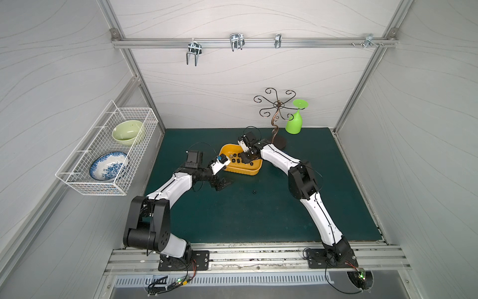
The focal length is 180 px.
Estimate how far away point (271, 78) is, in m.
0.967
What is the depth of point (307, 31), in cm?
80.6
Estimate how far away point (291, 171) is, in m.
0.642
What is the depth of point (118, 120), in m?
0.773
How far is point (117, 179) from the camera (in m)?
0.557
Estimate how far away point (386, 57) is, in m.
0.857
